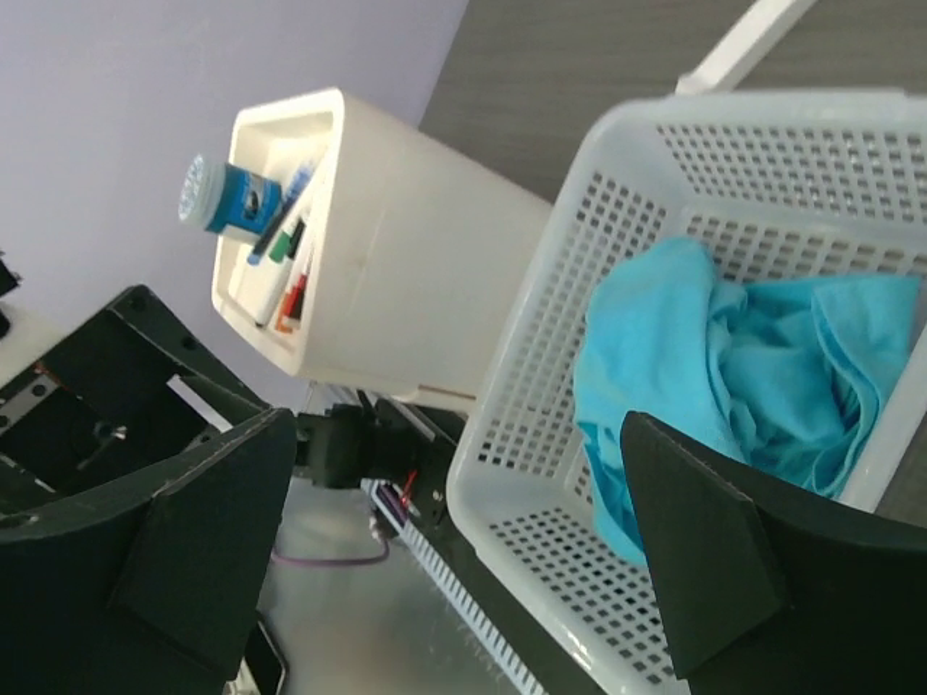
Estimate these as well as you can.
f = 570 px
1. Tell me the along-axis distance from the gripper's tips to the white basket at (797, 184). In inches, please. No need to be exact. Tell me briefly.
9in.
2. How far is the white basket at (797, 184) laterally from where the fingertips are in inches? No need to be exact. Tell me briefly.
Estimate: 9in right.
